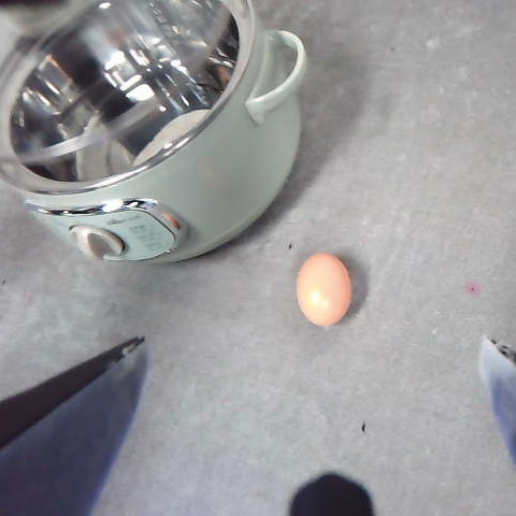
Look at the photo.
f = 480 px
**Question:** From the viewpoint of someone facing the lens, which side is the lifted lid on when compared to the egg at (325,288), left or right?
**Answer:** right

**Question:** Leave the leftmost of the two items and take the other. Which one gets taken, the egg at (325,288) or the lifted lid?
**Answer:** the egg

